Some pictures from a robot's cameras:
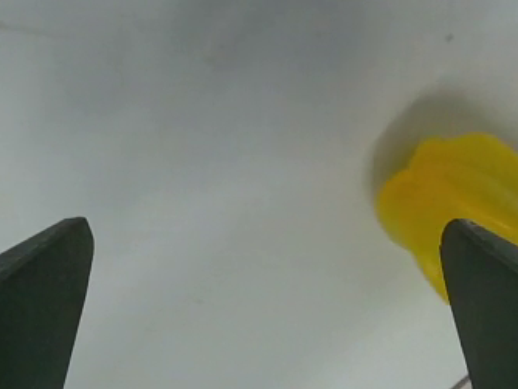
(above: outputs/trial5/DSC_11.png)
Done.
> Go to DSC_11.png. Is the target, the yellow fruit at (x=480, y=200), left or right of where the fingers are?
Right.
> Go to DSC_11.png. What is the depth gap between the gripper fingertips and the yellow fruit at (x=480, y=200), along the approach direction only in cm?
5 cm.
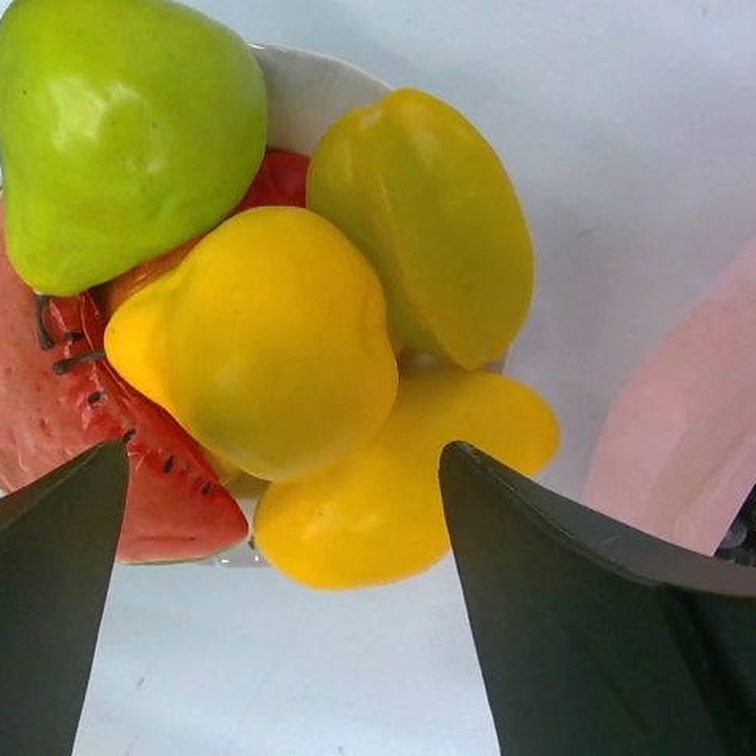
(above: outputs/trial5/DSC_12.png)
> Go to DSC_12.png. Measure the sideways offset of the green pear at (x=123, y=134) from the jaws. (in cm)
Left: 4 cm.
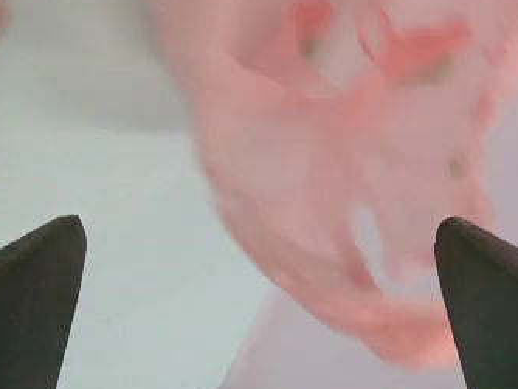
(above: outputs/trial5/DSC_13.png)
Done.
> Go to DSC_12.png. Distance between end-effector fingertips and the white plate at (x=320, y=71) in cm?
13 cm.
